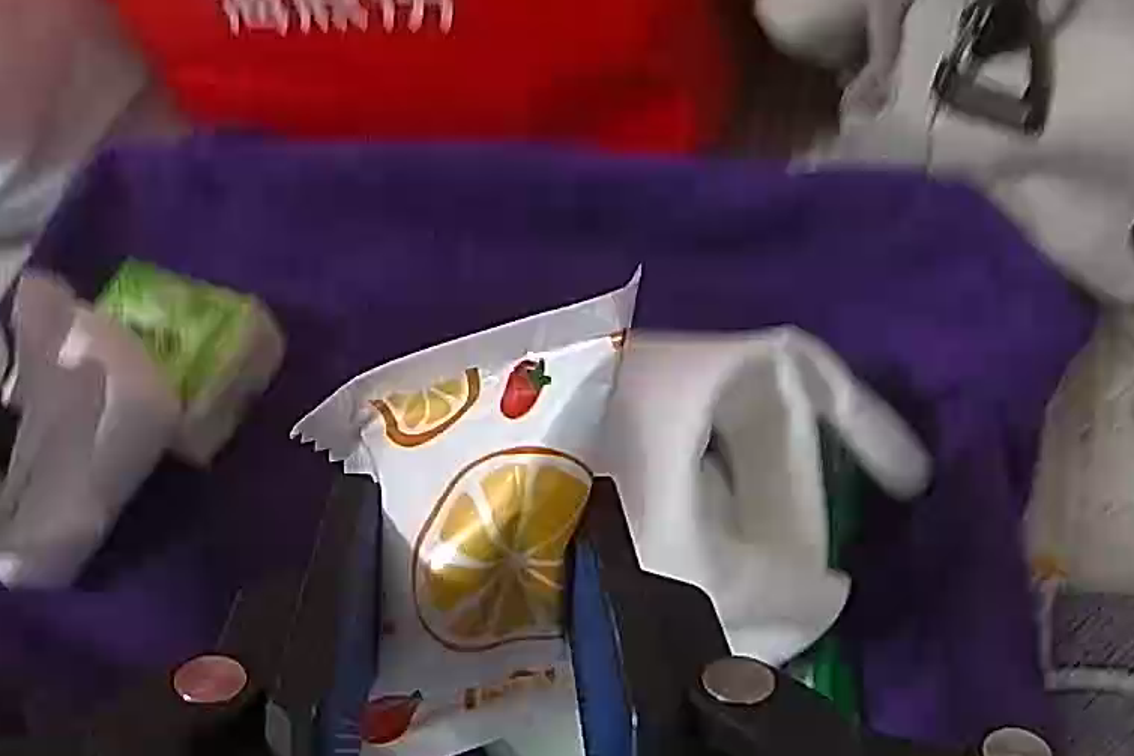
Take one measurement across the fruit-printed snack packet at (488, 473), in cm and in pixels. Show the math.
Physical size ≈ 4.7 cm
Edges: (462, 338), (533, 701)
Apparent size = √((533 − 462)² + (701 − 338)²) = 370 px
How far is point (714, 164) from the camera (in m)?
0.27
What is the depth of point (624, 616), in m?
0.08
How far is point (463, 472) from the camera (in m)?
0.10
